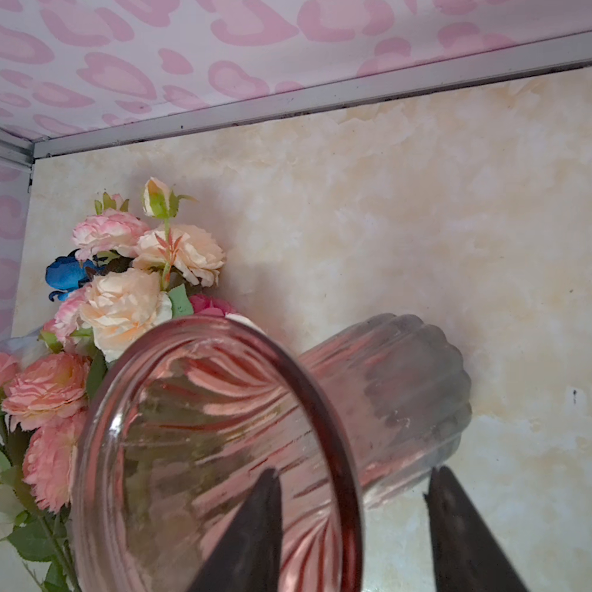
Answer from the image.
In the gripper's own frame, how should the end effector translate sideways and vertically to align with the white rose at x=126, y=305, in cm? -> Left 17.1 cm; down 7.7 cm
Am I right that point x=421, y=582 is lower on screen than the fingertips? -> Yes
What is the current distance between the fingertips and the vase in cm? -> 6.4 cm
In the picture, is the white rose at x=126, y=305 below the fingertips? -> No
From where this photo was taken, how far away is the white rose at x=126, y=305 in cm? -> 30.6 cm
